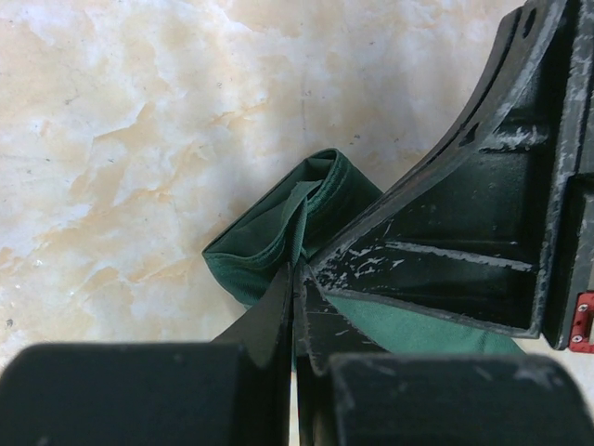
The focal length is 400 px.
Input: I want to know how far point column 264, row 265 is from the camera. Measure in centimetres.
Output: 14.9 centimetres.
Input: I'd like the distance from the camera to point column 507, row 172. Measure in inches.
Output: 4.8 inches.
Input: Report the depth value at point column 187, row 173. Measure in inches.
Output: 6.9 inches.
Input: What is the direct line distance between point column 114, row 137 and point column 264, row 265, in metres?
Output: 0.084 metres.
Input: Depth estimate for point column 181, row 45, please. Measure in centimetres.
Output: 17.5 centimetres.
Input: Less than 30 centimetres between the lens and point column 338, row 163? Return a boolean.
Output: True
